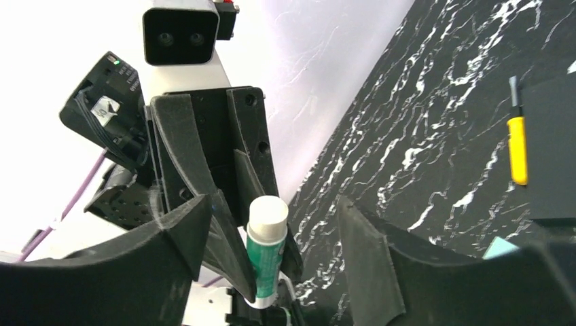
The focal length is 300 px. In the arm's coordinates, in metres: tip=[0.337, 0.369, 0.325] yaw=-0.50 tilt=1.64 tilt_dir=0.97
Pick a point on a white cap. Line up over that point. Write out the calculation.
White cap: at (269, 207)
Spot straight below the gripper: (553, 317)
Error right in the image ≈ 0.008 m (measured in the arm's xy plane; from this camera angle, the point appears left of the landing spot)
Error up in the image ≈ -0.012 m (measured in the arm's xy plane; from this camera angle, the point appears above the landing spot)
Image right, in the arm's axes = (cos(yaw), sin(yaw)) = (cos(-0.50), sin(-0.50)) = (0.878, -0.479)
Image up, in the arm's axes = (-sin(yaw), cos(yaw)) = (0.479, 0.878)
Move = error right * image right + error up * image up = 0.008 * (0.878, -0.479) + (-0.012) * (0.479, 0.878) = (0.001, -0.014) m
Goal = tip + move = (0.337, 0.369) + (0.001, -0.014) = (0.338, 0.355) m
Distance to move = sqrt(0.001^2 + (-0.014)^2) = 0.014 m
Already lined up (within 0.02 m)? 0.014 < 0.02, so yes
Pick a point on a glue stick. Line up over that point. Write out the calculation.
Glue stick: at (267, 229)
Spot straight below the gripper: (553, 317)
Error right in the image ≈ 0.004 m
Error up in the image ≈ -0.022 m (measured in the arm's xy plane; from this camera angle, the point appears above the landing spot)
Image right, in the arm's axes = (cos(yaw), sin(yaw)) = (cos(-0.50), sin(-0.50)) = (0.878, -0.479)
Image up, in the arm's axes = (-sin(yaw), cos(yaw)) = (0.479, 0.878)
Move = error right * image right + error up * image up = 0.004 * (0.878, -0.479) + (-0.022) * (0.479, 0.878) = (-0.007, -0.021) m
Goal = tip + move = (0.337, 0.369) + (-0.007, -0.021) = (0.330, 0.348) m
Distance to move = sqrt((-0.007)^2 + (-0.021)^2) = 0.022 m
Already lined up (within 0.02 m)? 0.022 >= 0.02, so no
